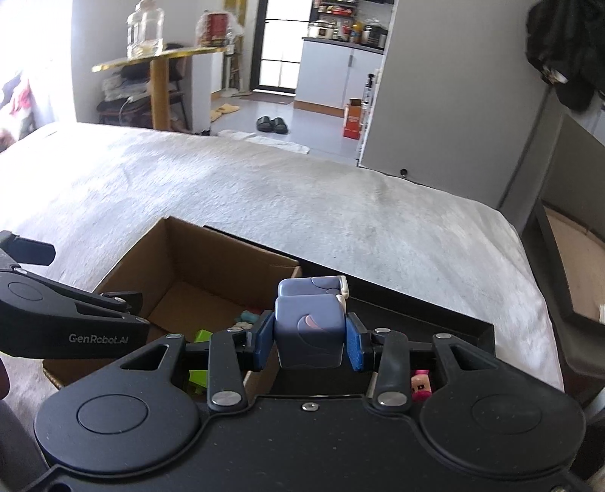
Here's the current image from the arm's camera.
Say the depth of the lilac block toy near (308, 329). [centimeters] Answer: Its depth is about 12.6 cm.
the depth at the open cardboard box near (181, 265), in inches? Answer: Close to 11.5 in.
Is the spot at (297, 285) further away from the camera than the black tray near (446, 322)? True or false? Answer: False.
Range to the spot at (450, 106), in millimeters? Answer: 1191 mm.
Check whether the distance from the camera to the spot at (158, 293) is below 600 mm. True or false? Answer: True.
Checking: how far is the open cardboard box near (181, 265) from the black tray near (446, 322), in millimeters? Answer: I get 325 mm.
